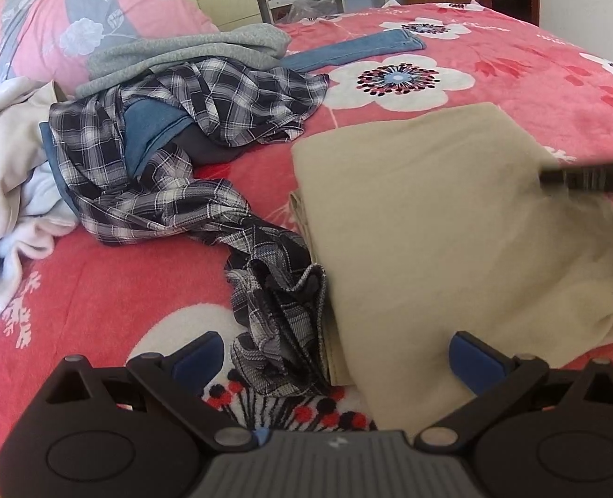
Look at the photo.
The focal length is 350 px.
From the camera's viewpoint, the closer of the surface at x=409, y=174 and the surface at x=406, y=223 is the surface at x=406, y=223.
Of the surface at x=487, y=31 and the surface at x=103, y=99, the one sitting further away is the surface at x=487, y=31.
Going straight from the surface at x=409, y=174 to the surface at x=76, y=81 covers 83.2 cm.
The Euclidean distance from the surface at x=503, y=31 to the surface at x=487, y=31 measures 4.5 cm.
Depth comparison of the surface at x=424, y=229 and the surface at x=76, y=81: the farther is the surface at x=76, y=81.
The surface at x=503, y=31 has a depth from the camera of 66.6 cm.
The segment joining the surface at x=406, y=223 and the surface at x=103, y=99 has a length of 46.2 cm.
